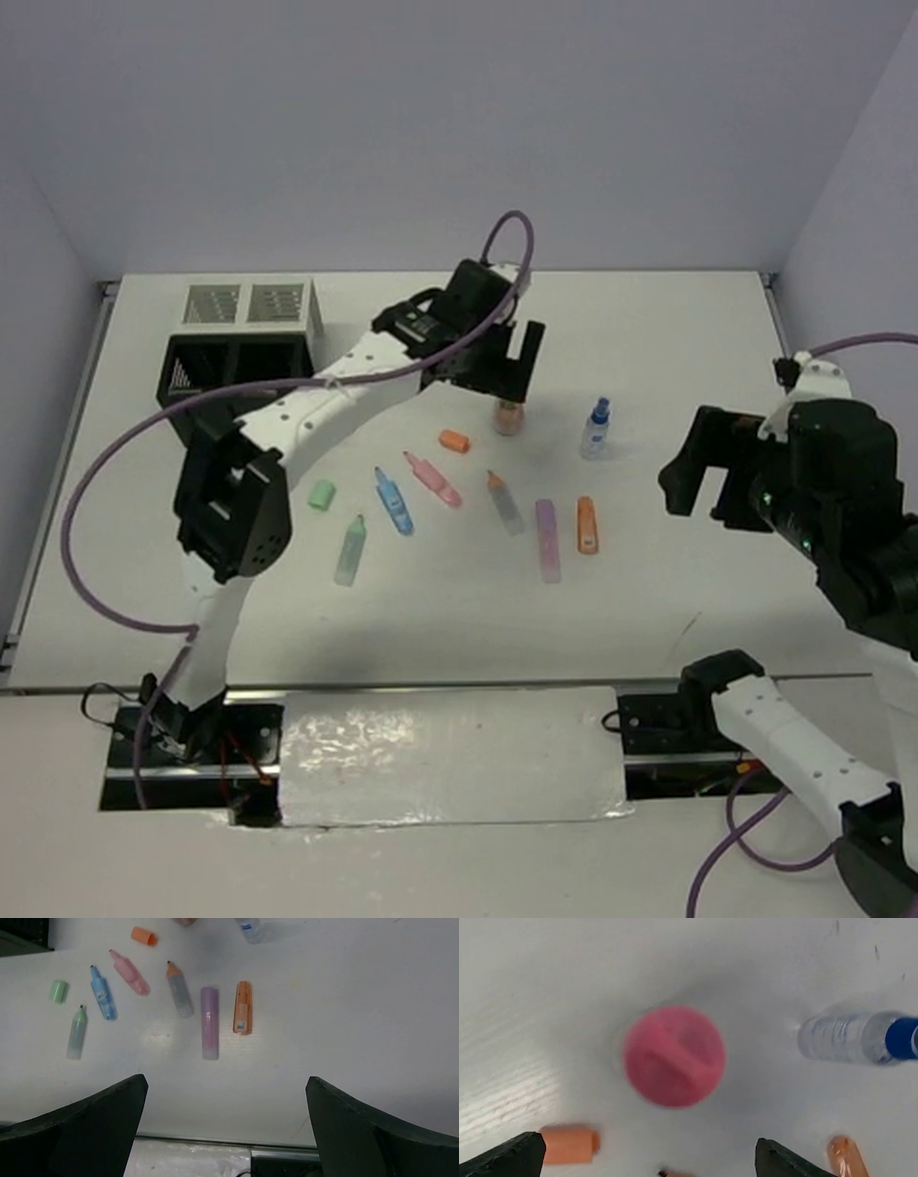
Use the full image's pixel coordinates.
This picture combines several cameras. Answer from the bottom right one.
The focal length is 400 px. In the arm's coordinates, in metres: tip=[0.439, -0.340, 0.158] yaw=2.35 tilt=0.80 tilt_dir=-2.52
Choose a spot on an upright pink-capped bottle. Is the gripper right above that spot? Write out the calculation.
Upright pink-capped bottle: at (674, 1056)
Spot straight below the gripper: (625, 1107)
Error right in the picture: about 0.010 m
Error up in the picture: about 0.034 m
Picture right, in the arm's axes = (cos(yaw), sin(yaw)) = (cos(2.35), sin(2.35)) = (-0.703, 0.711)
Picture up, in the arm's axes = (-sin(yaw), cos(yaw)) = (-0.711, -0.703)
Move = error right * picture right + error up * picture up = 0.010 * (-0.703, 0.711) + 0.034 * (-0.711, -0.703) = (-0.031, -0.017) m
Target = tip + move = (0.439, -0.340) + (-0.031, -0.017) = (0.408, -0.357) m
Length of the move = sqrt((-0.031)^2 + (-0.017)^2) = 0.035 m
Lined up (within 0.02 m)? 0.035 >= 0.02, so no
